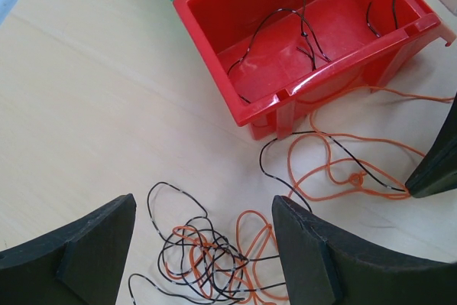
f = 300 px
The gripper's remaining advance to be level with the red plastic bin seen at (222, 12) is 18 centimetres.
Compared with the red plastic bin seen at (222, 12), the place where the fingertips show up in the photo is lower.
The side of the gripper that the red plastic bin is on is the right.
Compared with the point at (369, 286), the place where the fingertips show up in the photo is higher.
